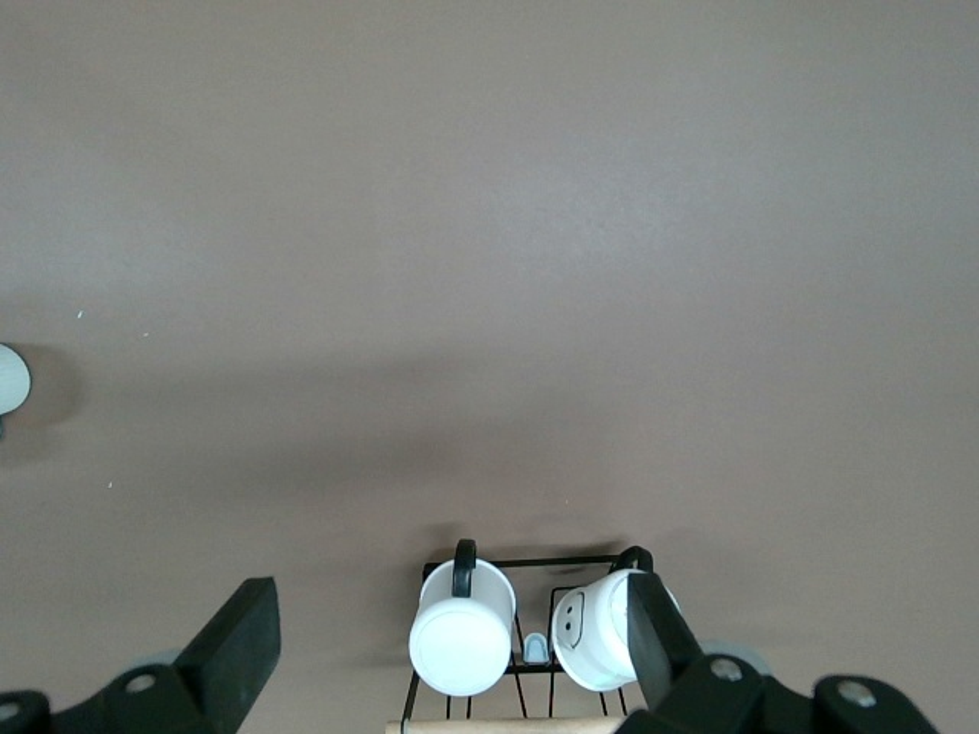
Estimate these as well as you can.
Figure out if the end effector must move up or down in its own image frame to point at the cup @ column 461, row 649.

down

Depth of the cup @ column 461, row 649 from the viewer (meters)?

0.483 m

